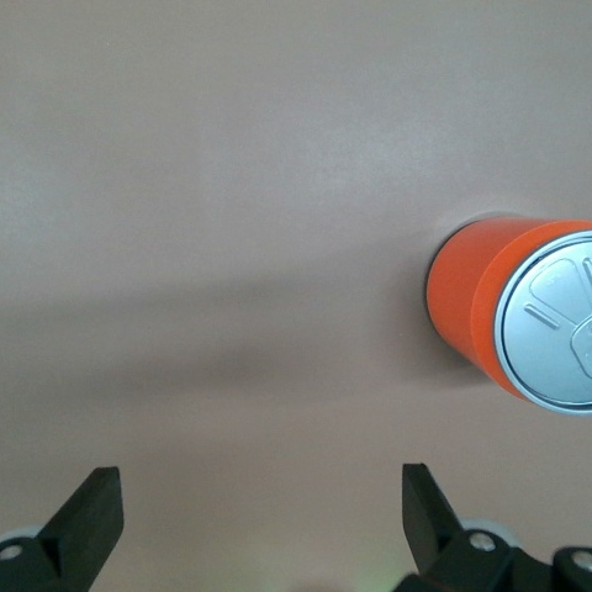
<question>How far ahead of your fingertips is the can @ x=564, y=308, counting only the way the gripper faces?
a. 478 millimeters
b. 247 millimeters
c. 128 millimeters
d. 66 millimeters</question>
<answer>b.</answer>
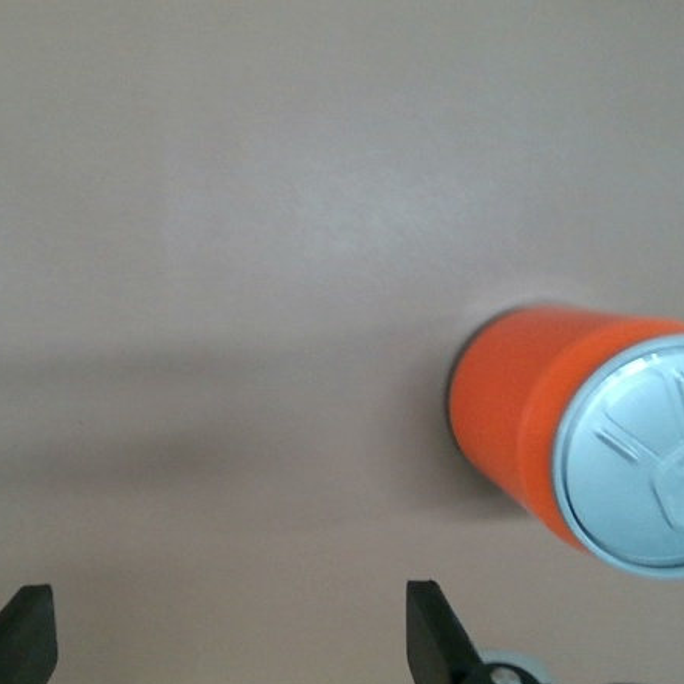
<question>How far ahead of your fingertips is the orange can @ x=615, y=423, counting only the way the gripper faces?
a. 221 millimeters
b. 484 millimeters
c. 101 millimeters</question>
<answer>a.</answer>
